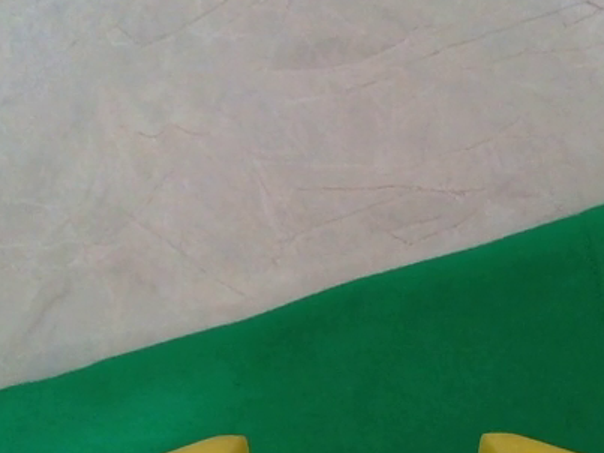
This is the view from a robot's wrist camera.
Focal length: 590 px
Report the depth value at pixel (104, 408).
Roughly 0.21 m.
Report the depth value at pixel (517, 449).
Roughly 0.08 m.
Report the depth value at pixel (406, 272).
Roughly 0.18 m.
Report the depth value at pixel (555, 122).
Roughly 0.17 m.
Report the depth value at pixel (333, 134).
Roughly 0.20 m.
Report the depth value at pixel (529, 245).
Roughly 0.16 m.
